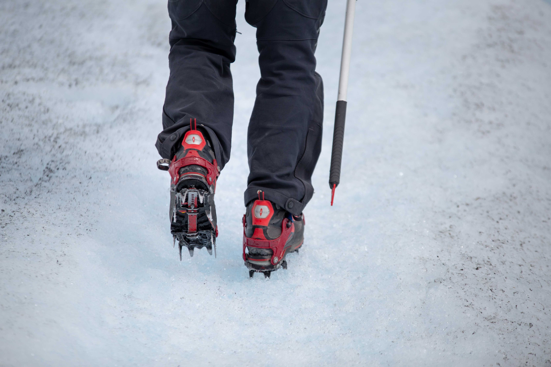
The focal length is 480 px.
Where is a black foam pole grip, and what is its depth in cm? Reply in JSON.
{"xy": [338, 144], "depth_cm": 112.4}
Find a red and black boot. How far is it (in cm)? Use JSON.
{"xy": [193, 192], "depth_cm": 98.7}
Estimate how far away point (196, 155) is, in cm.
99.7
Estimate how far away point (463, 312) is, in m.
1.125
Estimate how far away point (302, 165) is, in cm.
115.8
